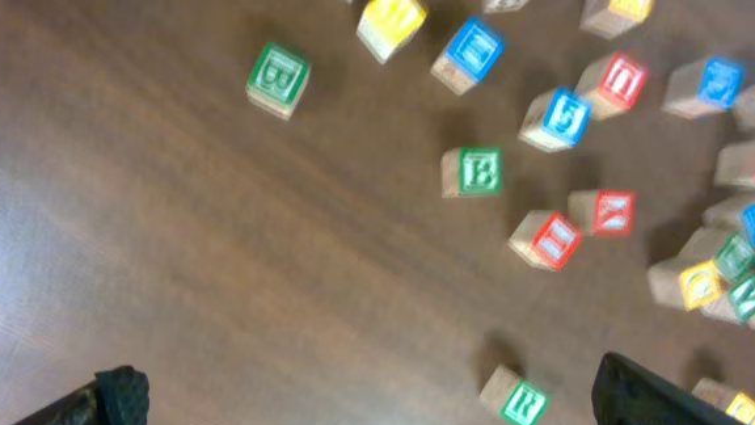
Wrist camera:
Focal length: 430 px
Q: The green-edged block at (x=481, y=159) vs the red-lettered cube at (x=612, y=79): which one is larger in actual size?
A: The red-lettered cube
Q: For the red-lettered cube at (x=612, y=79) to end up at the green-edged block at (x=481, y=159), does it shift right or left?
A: Left
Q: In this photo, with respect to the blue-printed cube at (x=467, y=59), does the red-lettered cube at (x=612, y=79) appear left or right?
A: Right
